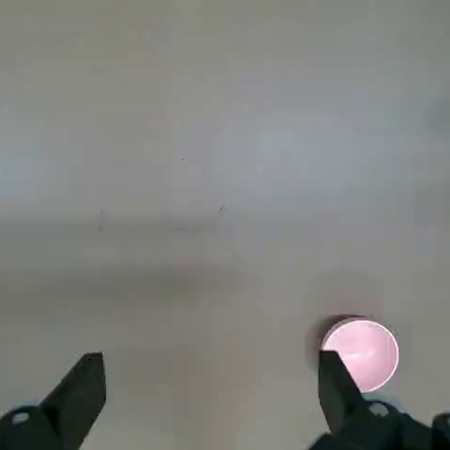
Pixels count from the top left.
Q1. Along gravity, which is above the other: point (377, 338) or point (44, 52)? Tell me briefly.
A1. It's point (377, 338).

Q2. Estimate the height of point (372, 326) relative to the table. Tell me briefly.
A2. Its height is 2.3 cm.

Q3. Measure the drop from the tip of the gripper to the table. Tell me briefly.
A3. I'd estimate 43.7 cm.

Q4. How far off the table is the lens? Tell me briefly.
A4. It's 58.5 cm up.

